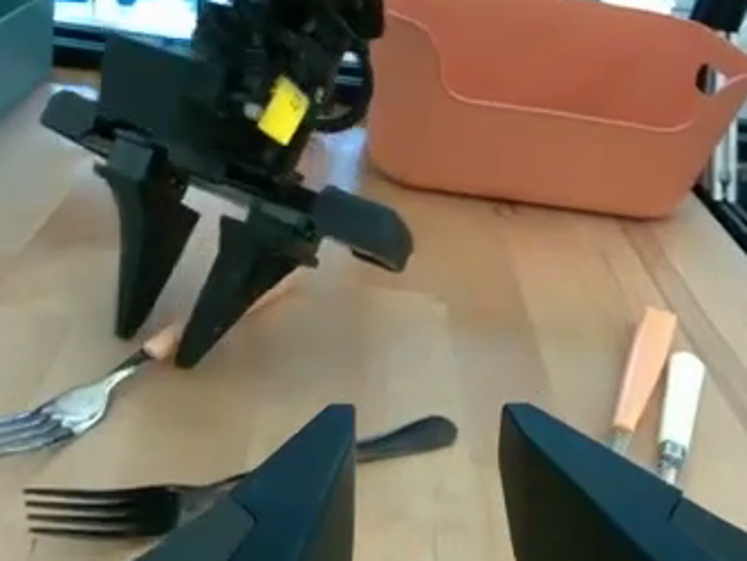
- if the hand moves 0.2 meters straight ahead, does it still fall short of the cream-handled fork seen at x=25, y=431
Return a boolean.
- false
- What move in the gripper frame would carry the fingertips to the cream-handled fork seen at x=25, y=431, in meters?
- You'd move 0.143 meters to the left, 0.089 meters down and 0.155 meters forward.
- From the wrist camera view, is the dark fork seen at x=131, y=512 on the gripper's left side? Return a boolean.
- true
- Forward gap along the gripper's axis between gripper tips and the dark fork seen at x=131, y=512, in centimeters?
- About 12.1 centimeters, forward only.
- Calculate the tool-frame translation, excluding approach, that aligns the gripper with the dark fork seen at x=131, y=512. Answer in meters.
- To center the dark fork seen at x=131, y=512 on the tool axis, the gripper moves 0.092 meters to the left and 0.102 meters down.
